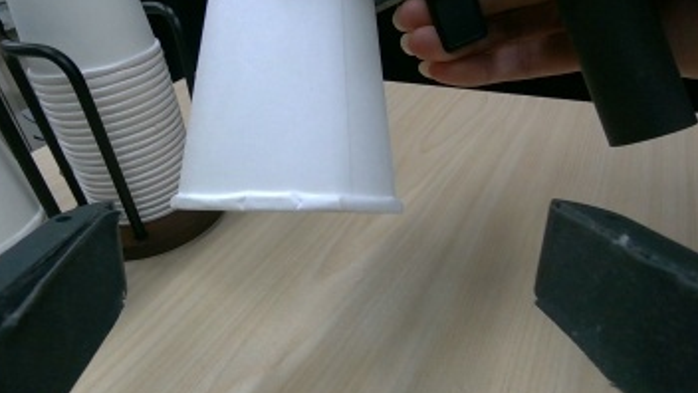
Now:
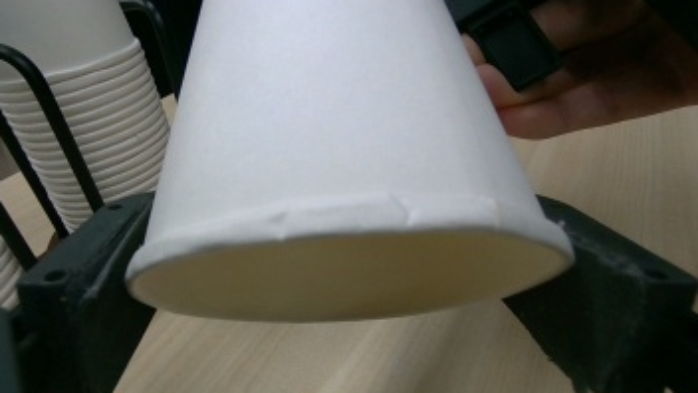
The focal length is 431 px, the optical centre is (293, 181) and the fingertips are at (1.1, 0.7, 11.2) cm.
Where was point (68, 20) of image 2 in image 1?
[101, 24]
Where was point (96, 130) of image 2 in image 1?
[121, 119]
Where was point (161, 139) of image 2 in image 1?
[175, 129]
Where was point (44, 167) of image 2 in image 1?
[74, 150]
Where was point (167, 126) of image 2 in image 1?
[180, 117]
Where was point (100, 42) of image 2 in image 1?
[127, 43]
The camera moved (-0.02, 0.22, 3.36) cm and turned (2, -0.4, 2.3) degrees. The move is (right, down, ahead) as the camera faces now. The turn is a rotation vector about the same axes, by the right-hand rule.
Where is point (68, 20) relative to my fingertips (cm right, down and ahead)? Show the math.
Same point in image 1: (101, 24)
Lens distortion: small
With the camera's turn undone = (101, 24) rotated by (-2, 0.4, -2.3) degrees = (101, 49)
Parallax in x = 101 − 68 = 33 px
Pixels from centre = 101 − 293 = -192 px
Depth = (focal length × move right − pixels from centre × move ahead) ÷ parallax = (431 × (-0.02) − (-192) × 3.36) ÷ 33 = (-8.62 − (-645.12)) ÷ 33 = 636.5 ÷ 33 = 19.3 cm
Right of the camera ≈ -10.2 cm
Down from the camera ≈ -7.3 cm
Offset = (right, down, depth) − fingertips = (-10.2, -7.3, 19.3) − (1.1, 0.7, 11.2) = (-11.3, -8.0, 8.1) cm
Between the fingers? no
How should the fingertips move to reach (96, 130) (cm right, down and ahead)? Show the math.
Same point in image 1: (121, 119)
Lens distortion: small
With the camera's turn undone = (121, 119) rotated by (-2, 0.4, -2.3) degrees = (123, 141)
Parallax in x = 123 − 96 = 27 px
Pixels from centre = 123 − 293 = -170 px
Depth = (focal length × move right − pixels from centre × move ahead) ÷ parallax = (431 × (-0.02) − (-170) × 3.36) ÷ 27 = (-8.62 − (-571.2)) ÷ 27 = 562.58 ÷ 27 = 20.8 cm
Right of the camera = (x − centre x) × depth ÷ focal length = (96 − 293) × 20.8 ÷ 431 = -9.5 cm
Down from the camera = (y − centre y) × depth ÷ focal length = (130 − 181) × 20.8 ÷ 431 = -2.5 cm
Offset = (right, down, depth) − fingertips = (-9.5, -2.5, 20.8) − (1.1, 0.7, 11.2) = (-10.6, -3.2, 9.6) cm
Between the fingers? no
